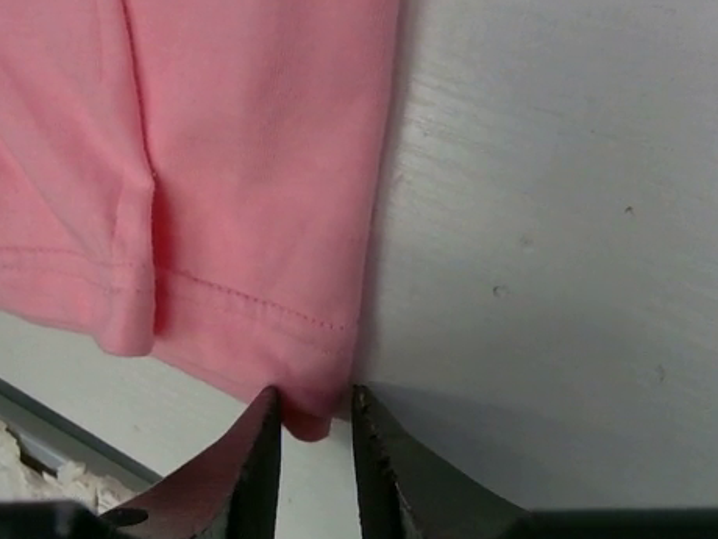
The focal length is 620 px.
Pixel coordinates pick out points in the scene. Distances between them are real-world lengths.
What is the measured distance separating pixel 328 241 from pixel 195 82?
43 millimetres

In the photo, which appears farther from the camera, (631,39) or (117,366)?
(117,366)

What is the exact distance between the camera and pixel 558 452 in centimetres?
13.1

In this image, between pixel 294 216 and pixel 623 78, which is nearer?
pixel 623 78

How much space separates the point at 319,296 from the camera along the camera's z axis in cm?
13.6

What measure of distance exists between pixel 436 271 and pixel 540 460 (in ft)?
0.157

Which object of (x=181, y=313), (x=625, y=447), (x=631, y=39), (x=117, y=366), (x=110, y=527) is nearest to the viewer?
(x=110, y=527)

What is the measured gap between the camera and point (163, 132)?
135 mm

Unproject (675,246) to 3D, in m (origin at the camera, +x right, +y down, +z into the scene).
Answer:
(0.054, -0.004, 0.108)

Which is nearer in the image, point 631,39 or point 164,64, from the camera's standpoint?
point 631,39

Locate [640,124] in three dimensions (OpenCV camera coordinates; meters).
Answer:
(0.046, -0.023, 0.104)

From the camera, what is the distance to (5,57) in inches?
5.63

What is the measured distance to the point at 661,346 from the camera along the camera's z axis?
0.114m

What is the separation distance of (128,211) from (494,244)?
0.266 ft

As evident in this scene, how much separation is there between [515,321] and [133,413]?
0.128 meters

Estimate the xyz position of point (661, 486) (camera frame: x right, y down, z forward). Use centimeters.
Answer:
(6.1, 4.4, 12.4)

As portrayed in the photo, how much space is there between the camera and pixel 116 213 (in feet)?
0.460

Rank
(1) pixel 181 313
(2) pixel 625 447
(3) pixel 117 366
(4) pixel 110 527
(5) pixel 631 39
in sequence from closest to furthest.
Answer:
1. (4) pixel 110 527
2. (5) pixel 631 39
3. (2) pixel 625 447
4. (1) pixel 181 313
5. (3) pixel 117 366

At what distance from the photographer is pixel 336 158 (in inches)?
4.88

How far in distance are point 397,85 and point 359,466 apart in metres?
0.084

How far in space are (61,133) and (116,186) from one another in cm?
1.9

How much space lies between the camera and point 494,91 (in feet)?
0.368

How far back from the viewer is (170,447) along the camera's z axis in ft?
0.618
